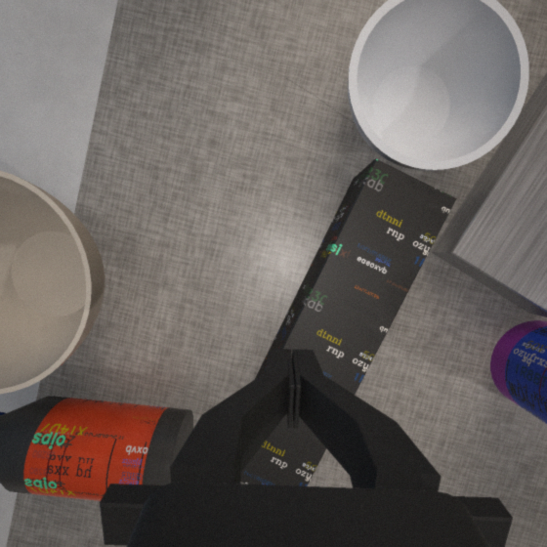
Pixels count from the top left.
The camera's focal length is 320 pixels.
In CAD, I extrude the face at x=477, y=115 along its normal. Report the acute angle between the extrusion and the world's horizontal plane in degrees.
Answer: 34 deg
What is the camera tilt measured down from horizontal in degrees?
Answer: 85 deg
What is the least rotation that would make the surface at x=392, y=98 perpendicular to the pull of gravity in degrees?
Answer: 0 deg
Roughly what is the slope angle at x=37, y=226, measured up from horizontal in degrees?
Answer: 53 deg
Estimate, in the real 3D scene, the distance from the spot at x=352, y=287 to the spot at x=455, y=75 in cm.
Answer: 16cm
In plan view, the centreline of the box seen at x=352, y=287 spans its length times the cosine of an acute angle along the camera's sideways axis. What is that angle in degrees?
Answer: 64 deg
